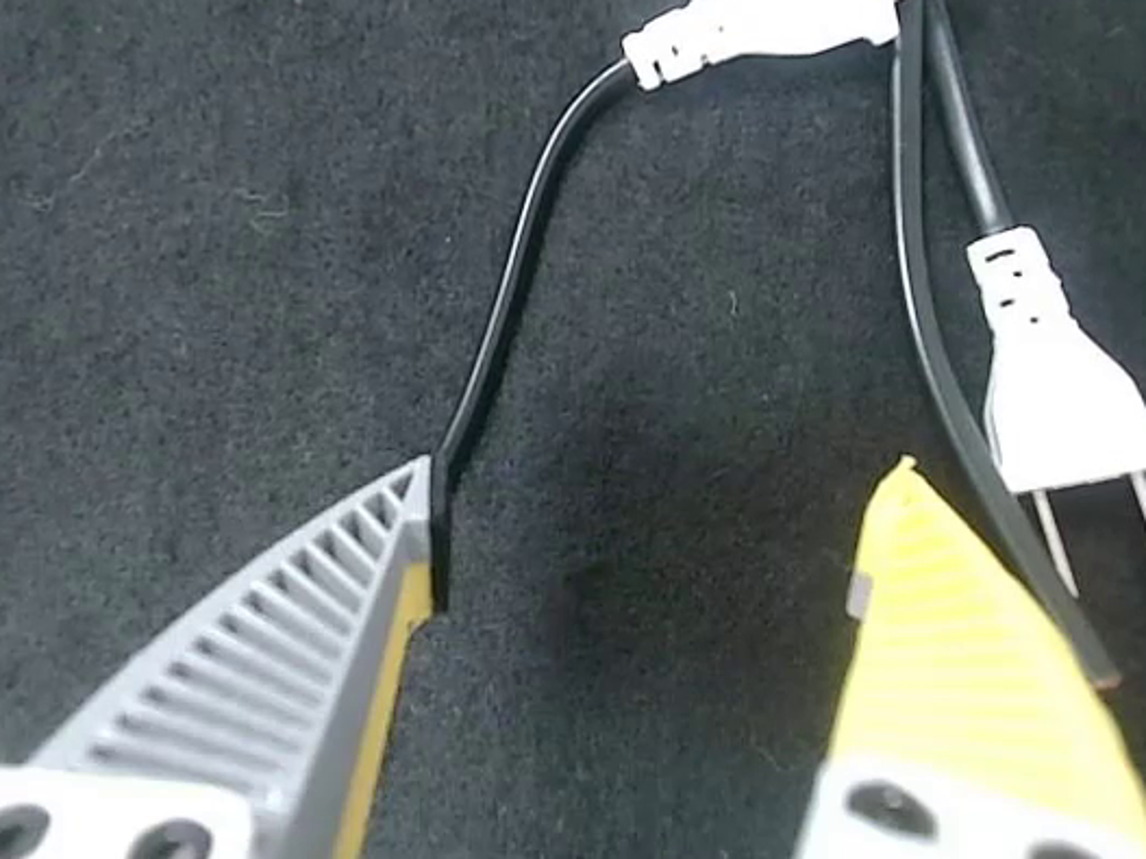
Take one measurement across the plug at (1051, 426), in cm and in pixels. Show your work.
True span: about 2.1 cm
Opposite edges: (997, 459), (1131, 379)
Span in pixels = sqrt((1131 - 997)^2 + (459 - 379)^2) = 156 px
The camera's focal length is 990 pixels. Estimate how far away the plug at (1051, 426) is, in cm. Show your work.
Depth = focal length * true span / span in pixels = 990 * 2.1 / 156 = 13.3 cm
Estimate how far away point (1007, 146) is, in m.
0.155
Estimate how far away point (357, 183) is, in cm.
16.3
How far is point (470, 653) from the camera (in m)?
0.153
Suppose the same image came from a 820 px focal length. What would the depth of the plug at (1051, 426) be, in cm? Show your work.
Depth = focal length * true span / span in pixels = 820 * 2.1 / 156 = 11.0 cm
